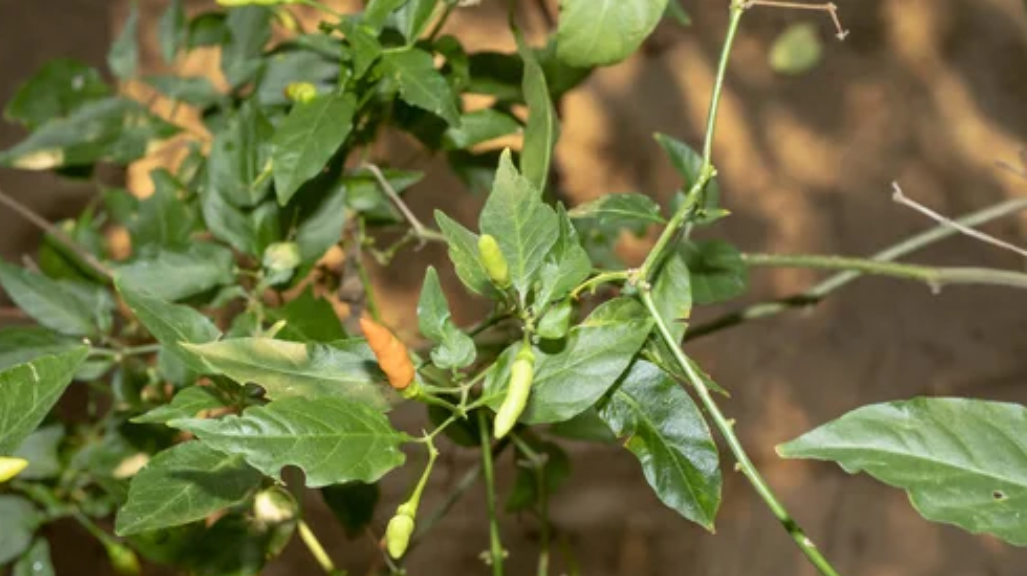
- how far away is the curved stem @ [770, 495] from the camera in this shot
- 46.8 centimetres
- Distance of the green leaf @ [309, 438] relative to the curved stem @ [770, 495]?
- 11.6 centimetres
